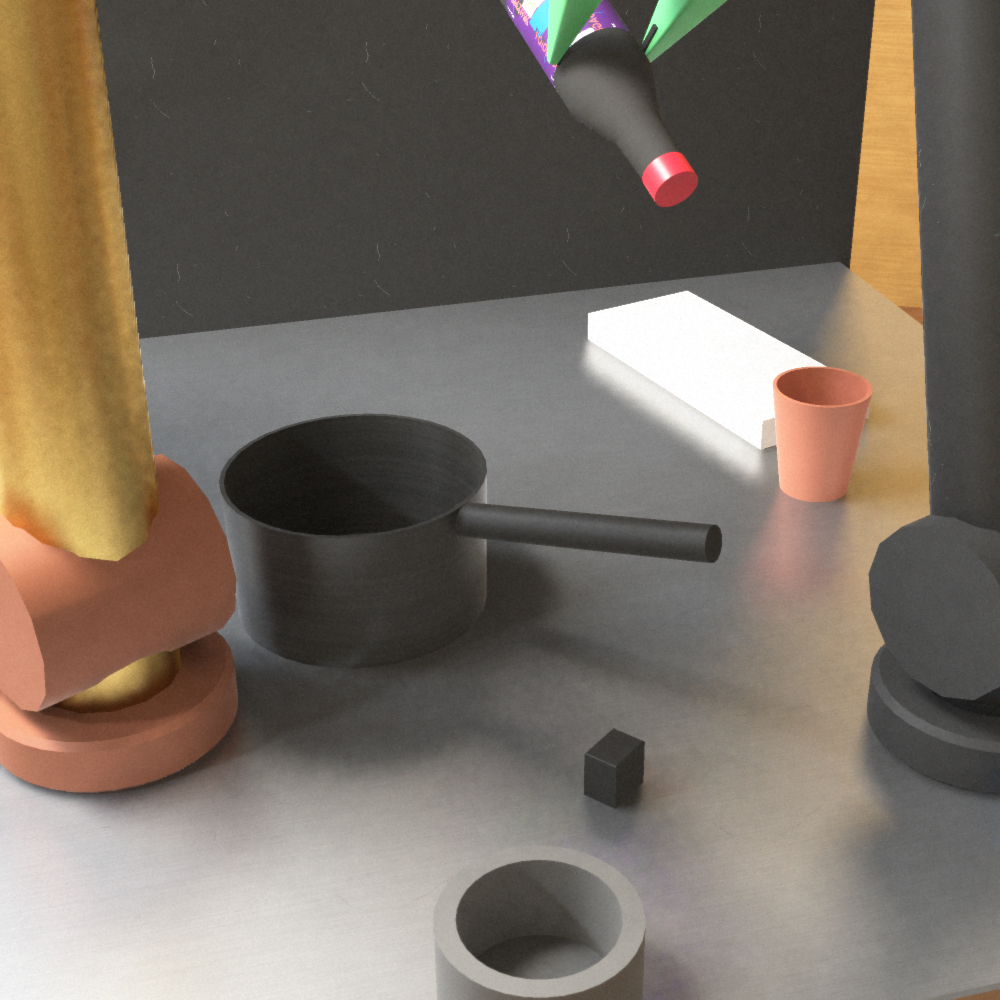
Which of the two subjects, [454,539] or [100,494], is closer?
[100,494]

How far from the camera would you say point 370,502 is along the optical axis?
1096mm

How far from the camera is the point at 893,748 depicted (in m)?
0.876

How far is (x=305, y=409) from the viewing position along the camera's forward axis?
4.259ft

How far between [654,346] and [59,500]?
65.3 cm

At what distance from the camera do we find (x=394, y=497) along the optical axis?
1092 mm

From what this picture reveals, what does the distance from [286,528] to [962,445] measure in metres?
0.477

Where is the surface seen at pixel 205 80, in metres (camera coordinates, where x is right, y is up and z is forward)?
(-0.254, 0.362, 1.345)

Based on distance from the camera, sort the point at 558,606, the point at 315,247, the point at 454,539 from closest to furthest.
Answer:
the point at 454,539 < the point at 558,606 < the point at 315,247

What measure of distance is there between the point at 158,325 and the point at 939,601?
33.33 inches

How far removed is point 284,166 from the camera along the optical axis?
139.7cm

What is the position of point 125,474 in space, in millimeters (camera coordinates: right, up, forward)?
(-196, 13, 818)

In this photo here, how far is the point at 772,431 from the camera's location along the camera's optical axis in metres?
1.216

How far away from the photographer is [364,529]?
43.54 inches

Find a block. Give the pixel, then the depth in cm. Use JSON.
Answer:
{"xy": [614, 768], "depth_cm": 83.3}

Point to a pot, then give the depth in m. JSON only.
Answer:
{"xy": [397, 570], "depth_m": 0.938}

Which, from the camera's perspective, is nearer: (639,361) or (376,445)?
(376,445)

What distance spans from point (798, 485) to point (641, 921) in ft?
1.652

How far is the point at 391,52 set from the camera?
1373 mm
